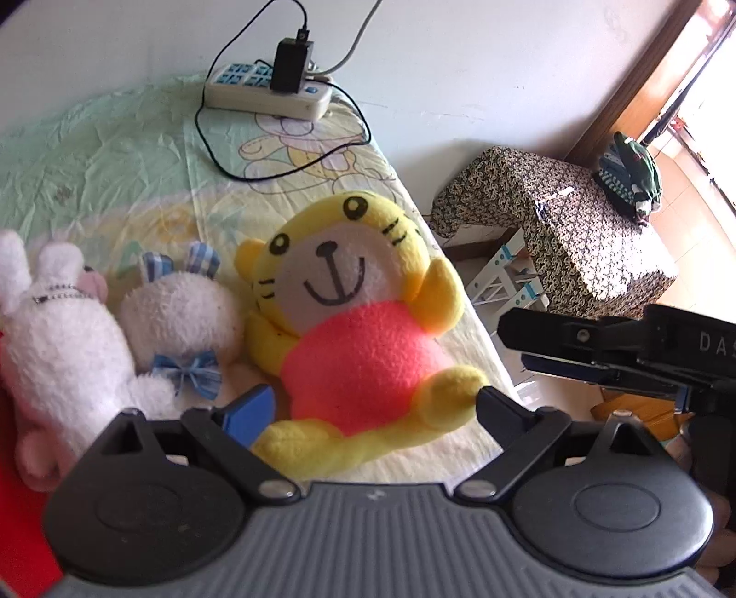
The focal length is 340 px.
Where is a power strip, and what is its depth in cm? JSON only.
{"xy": [268, 95], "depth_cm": 33.8}
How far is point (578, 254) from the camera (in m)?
0.641
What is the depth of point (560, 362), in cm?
12.5
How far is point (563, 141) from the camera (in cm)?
90.5
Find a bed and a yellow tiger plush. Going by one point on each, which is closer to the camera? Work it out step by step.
Bed: at (115, 152), depth ~ 26.9 cm
Yellow tiger plush: at (354, 318), depth ~ 18.0 cm
Comparison: 18.0 < 26.9
Closer to the camera: yellow tiger plush
